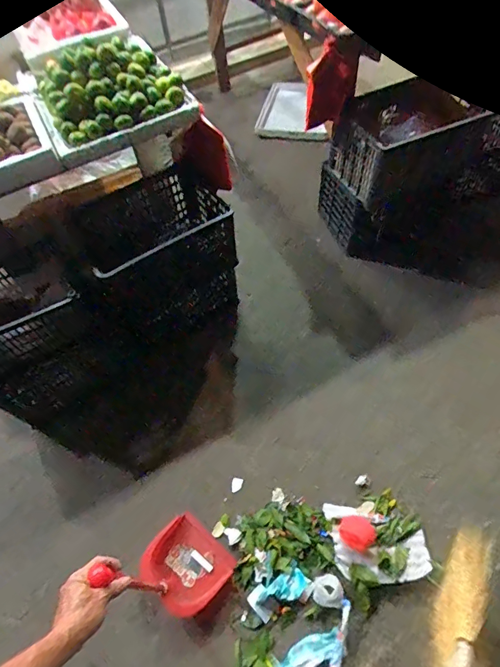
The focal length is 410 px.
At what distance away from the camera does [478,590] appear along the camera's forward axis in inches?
37.42

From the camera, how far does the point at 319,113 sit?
1.522 metres

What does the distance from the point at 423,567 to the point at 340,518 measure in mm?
269

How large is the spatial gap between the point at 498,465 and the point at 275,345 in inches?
34.84

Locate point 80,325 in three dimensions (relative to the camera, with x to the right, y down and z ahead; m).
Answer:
(-0.520, -0.024, 1.253)

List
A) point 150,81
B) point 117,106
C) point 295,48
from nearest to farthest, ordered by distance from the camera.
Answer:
point 117,106 → point 150,81 → point 295,48

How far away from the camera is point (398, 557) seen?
4.067 feet

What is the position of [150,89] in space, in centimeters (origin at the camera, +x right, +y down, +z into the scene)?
(-28.6, -70.4, 117.7)

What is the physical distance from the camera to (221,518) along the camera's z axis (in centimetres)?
135.4

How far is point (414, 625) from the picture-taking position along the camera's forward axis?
1.174 metres

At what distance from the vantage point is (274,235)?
2145 millimetres

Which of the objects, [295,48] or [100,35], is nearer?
[100,35]

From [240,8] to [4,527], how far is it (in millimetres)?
2656

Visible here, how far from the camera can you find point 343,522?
4.263ft

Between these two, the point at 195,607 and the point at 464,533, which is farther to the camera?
the point at 195,607

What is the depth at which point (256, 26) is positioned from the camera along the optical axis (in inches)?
93.79

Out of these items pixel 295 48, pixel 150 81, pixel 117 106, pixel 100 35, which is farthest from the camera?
pixel 295 48

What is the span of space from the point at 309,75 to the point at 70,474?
158.5 cm

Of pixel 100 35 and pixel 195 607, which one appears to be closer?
pixel 195 607

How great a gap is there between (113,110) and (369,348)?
1.191 meters

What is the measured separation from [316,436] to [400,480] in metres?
0.313

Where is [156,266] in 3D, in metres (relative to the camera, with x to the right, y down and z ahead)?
(-0.300, -0.216, 1.316)

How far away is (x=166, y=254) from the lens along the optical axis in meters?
1.314
